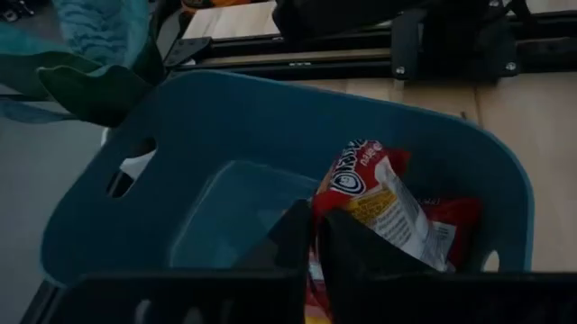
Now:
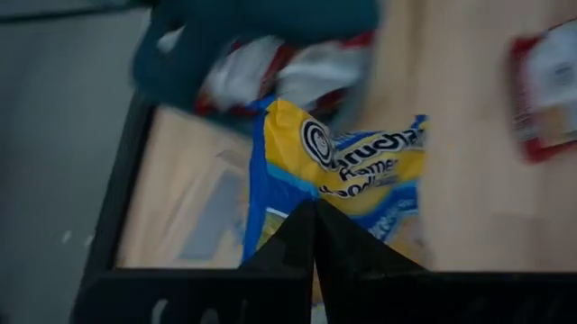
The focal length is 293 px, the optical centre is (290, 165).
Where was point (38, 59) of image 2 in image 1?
out of view
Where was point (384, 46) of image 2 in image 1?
hidden
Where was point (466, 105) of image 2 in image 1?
out of view
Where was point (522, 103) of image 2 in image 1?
out of view
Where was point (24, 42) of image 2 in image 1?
out of view
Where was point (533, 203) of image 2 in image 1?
out of view
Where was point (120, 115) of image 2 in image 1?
hidden
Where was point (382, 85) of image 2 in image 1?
hidden
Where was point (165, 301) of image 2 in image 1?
on the gripper
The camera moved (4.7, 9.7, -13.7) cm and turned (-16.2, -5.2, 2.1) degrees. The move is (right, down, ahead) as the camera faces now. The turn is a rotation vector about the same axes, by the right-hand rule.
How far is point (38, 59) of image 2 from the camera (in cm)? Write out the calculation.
Match in image 1: out of view, so can't triangulate
Depth: about 188.3 cm
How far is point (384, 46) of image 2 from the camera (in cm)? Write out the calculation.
Match in image 1: hidden, so can't triangulate
Depth: about 38.8 cm
